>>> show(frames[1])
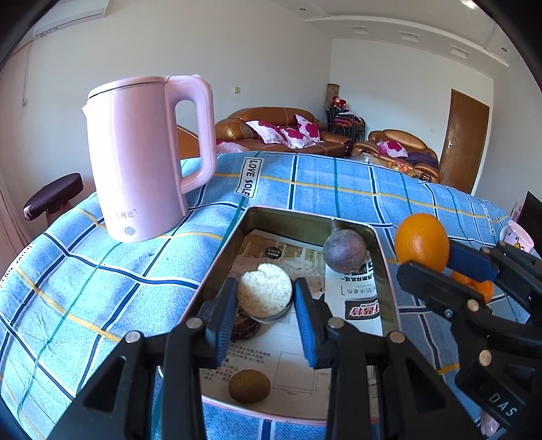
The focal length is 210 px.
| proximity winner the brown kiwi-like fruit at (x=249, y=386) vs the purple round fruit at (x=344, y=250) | brown kiwi-like fruit |
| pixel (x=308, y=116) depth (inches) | 119 |
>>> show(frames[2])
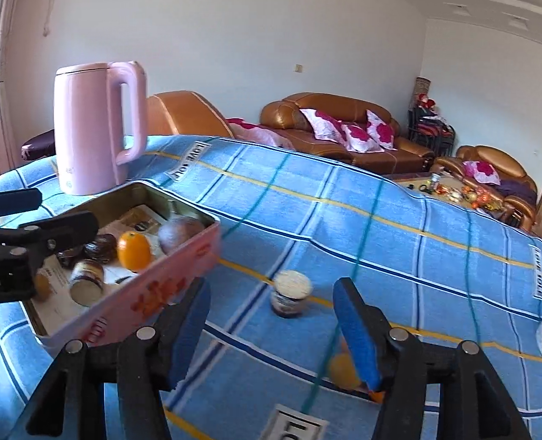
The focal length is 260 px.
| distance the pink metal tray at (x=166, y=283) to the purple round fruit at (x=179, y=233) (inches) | 2 |
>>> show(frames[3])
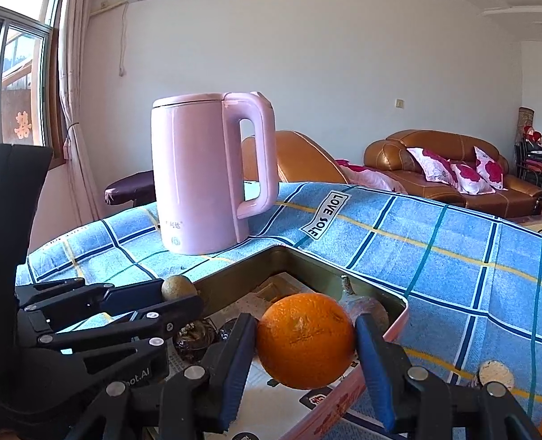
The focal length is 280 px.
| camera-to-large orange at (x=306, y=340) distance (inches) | 4 |
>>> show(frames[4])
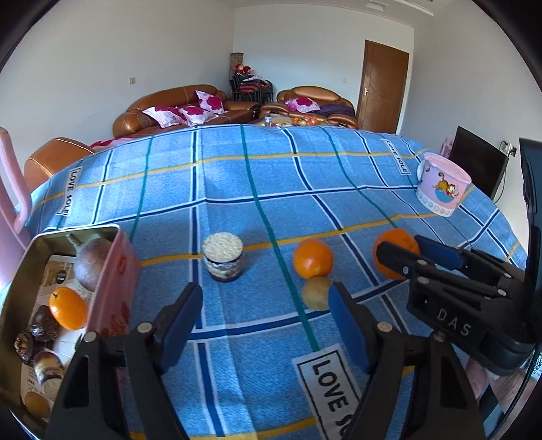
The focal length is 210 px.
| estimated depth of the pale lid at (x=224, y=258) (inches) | 6 |
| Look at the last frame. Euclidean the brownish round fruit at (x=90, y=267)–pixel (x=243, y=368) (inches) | 6 |
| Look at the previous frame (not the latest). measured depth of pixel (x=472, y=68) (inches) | 90 |
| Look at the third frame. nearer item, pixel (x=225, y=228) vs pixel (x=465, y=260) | pixel (x=465, y=260) |
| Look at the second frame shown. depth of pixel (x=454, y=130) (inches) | 123 |
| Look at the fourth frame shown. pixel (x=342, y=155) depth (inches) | 13 |
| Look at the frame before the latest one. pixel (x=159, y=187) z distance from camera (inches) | 15 |
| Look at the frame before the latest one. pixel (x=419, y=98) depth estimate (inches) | 92 |
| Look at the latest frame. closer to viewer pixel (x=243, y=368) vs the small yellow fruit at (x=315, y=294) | pixel (x=243, y=368) |
